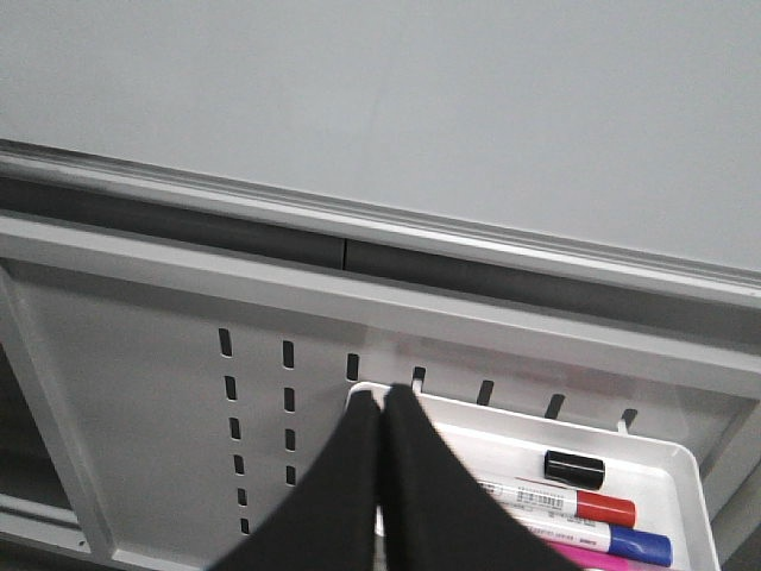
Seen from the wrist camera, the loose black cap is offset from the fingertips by 11.2 centimeters right.
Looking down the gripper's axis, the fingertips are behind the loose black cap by 17.5 centimeters.
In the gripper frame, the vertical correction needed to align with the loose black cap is 15.1 centimeters down.
